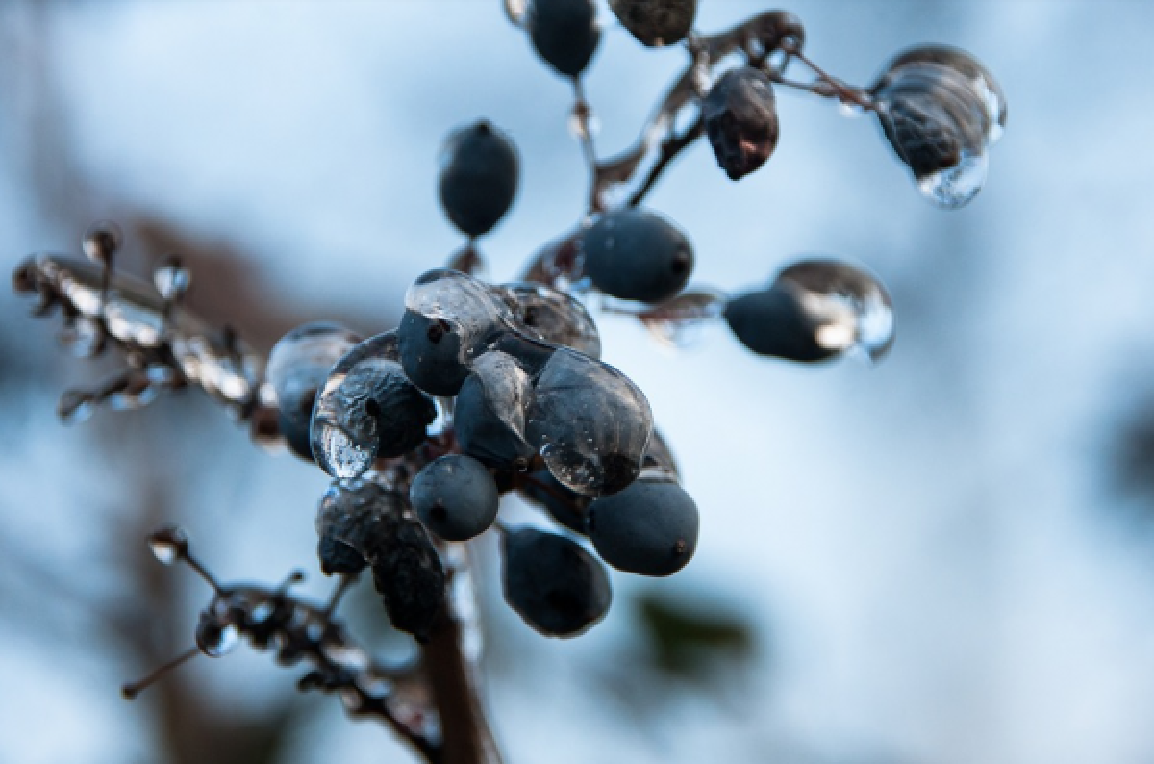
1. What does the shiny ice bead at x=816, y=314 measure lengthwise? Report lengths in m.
0.013
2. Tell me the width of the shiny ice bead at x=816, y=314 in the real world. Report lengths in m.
0.008
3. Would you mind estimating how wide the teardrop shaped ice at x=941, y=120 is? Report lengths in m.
0.009
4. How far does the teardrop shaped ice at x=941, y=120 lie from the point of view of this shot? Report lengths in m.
0.157
